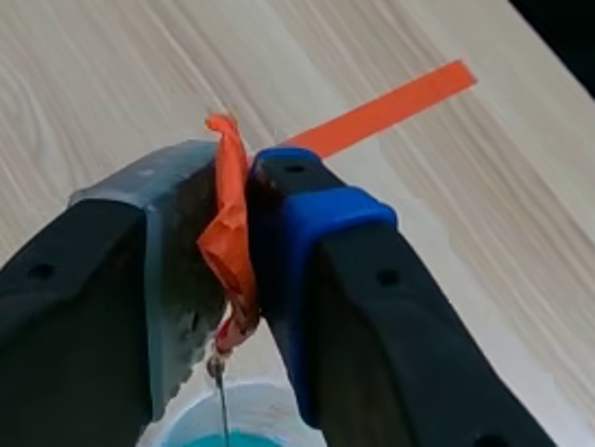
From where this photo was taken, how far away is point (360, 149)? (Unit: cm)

49.6

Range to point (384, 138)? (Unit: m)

0.503

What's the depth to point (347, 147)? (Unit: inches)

19.5

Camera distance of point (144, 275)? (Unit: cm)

10.4

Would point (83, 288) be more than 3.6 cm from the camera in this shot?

yes

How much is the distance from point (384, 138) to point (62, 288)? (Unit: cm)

42.7

